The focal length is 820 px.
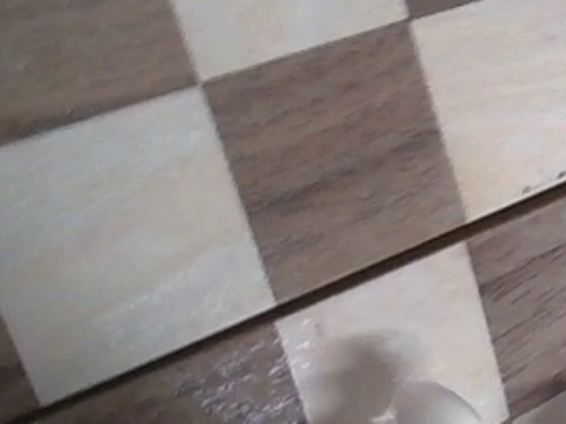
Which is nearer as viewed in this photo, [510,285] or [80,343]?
[80,343]

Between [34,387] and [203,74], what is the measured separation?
0.04 metres

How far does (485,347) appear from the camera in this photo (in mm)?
116

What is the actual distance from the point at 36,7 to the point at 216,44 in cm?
2.0

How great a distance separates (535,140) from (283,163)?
0.133ft

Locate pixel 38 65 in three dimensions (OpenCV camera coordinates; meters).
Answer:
(-0.026, -0.016, 0.093)

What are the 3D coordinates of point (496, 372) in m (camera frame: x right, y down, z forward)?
(0.031, 0.023, 0.117)

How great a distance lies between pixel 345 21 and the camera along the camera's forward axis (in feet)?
0.35

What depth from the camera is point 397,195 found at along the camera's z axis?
0.363 ft

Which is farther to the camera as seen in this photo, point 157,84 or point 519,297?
point 519,297

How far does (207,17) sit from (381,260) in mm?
37

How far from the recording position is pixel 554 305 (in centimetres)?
12.1

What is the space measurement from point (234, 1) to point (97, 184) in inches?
1.09

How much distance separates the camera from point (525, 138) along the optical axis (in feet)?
0.39

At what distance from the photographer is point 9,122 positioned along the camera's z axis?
3.59 inches

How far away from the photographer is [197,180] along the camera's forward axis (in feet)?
0.33

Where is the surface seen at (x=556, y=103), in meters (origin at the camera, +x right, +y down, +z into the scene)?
(0.040, -0.016, 0.122)

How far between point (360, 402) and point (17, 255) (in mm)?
48

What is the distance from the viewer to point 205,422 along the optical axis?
99mm

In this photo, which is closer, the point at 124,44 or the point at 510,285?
the point at 124,44

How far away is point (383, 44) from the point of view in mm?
110
